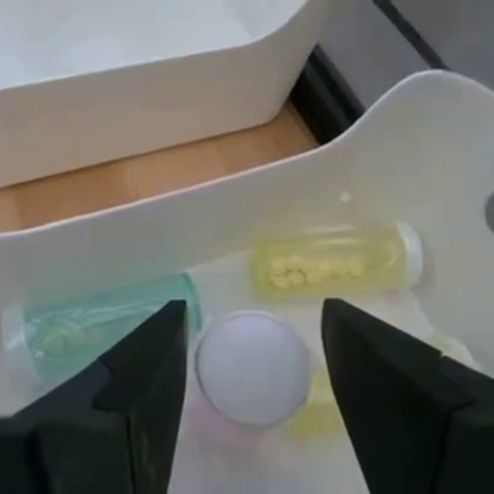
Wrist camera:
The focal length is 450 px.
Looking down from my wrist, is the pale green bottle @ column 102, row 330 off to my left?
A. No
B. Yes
B
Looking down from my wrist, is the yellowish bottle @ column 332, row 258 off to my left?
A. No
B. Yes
A
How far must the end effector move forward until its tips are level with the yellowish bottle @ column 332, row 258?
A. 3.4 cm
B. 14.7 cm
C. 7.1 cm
C
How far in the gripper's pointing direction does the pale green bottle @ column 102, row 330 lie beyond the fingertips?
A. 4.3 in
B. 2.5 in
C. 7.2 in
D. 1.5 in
D
